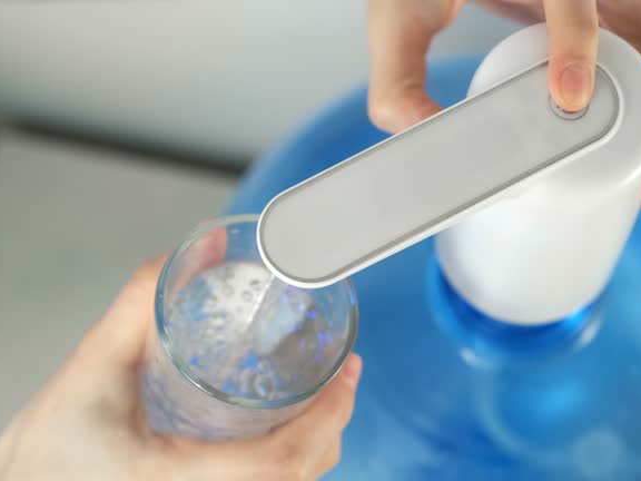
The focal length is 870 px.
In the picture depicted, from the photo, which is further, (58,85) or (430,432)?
(58,85)

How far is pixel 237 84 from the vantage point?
3.17 feet

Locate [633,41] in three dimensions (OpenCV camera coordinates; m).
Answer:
(0.19, -0.12, 0.51)

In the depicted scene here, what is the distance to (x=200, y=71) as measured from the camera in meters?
0.95

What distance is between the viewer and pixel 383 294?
0.58 meters

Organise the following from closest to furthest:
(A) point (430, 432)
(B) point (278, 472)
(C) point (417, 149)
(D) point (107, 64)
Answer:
(C) point (417, 149) → (B) point (278, 472) → (A) point (430, 432) → (D) point (107, 64)

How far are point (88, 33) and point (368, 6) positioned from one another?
473 mm

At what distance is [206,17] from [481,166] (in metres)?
0.56

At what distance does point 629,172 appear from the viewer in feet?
1.27

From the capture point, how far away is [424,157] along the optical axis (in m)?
0.37

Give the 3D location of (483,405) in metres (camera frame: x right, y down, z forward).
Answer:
(0.10, 0.11, 0.55)

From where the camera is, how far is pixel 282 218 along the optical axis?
0.37 metres

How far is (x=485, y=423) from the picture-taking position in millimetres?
548

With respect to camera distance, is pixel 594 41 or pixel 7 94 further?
pixel 7 94

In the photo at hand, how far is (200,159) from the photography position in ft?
3.72

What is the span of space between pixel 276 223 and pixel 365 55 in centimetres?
55

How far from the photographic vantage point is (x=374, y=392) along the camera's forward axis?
1.83 feet

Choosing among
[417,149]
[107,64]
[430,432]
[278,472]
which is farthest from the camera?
[107,64]

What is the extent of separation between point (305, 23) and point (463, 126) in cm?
50

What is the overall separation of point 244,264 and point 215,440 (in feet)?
0.32

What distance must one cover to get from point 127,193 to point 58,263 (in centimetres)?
12

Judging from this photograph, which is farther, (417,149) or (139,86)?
(139,86)

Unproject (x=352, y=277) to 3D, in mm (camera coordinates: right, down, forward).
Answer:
(21, 25, 587)
